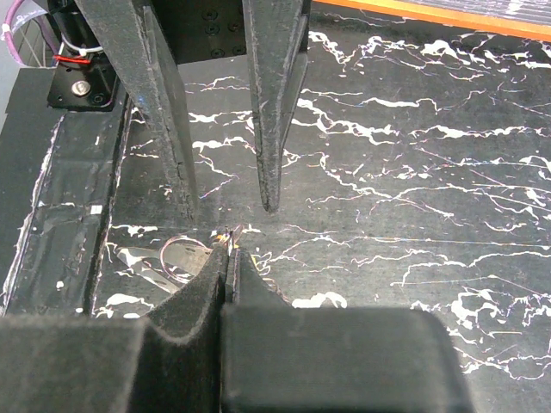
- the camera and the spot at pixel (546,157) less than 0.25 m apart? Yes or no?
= No
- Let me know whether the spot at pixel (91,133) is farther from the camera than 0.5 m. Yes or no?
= No
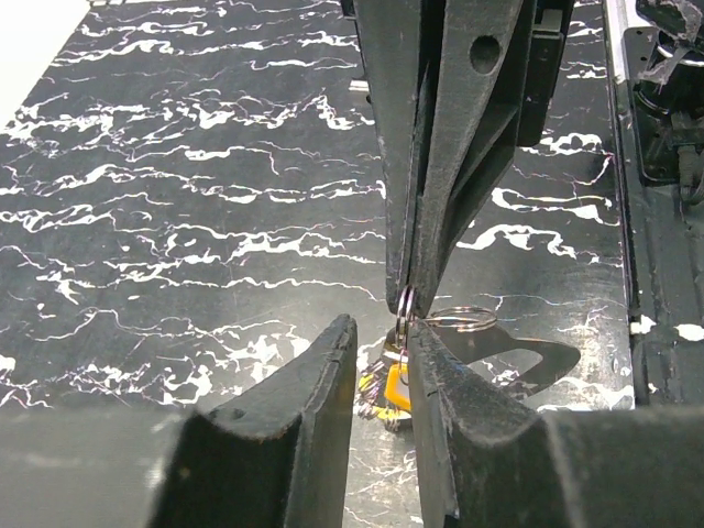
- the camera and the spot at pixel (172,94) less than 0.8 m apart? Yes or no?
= Yes
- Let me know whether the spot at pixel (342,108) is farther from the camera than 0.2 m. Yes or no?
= Yes
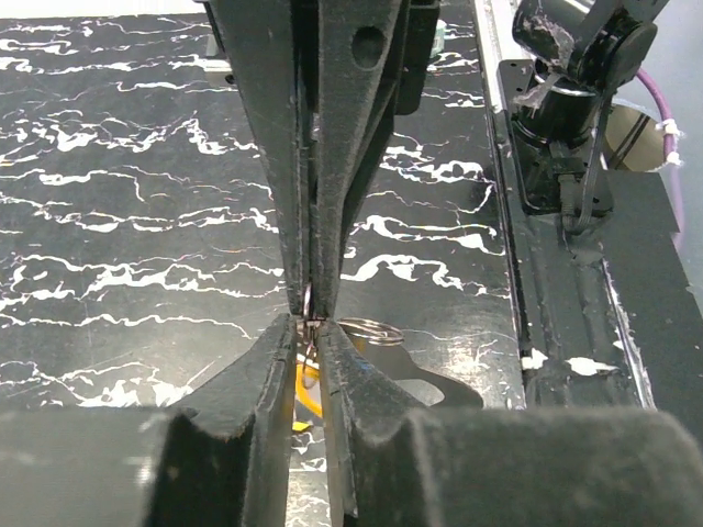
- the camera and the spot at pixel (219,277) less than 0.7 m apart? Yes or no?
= Yes
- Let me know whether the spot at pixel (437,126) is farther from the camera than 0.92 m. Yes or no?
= No
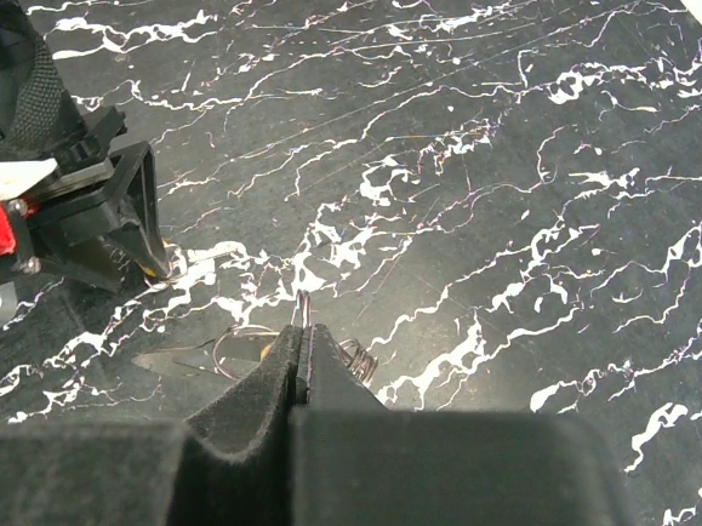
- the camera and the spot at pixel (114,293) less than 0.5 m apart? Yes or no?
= Yes
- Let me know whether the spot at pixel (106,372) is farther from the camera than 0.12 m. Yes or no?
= Yes
